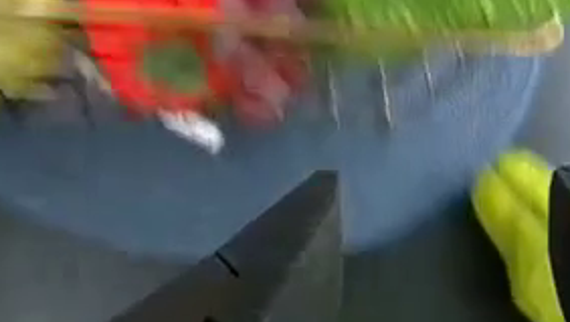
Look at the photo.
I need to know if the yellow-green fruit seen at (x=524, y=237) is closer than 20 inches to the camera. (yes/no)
Yes
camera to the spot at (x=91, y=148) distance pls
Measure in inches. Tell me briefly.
Its depth is about 12.1 inches.
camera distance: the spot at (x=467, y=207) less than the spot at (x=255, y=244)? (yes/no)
No
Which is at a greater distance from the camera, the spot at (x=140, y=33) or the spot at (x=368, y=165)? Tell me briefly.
The spot at (x=368, y=165) lies farther out.
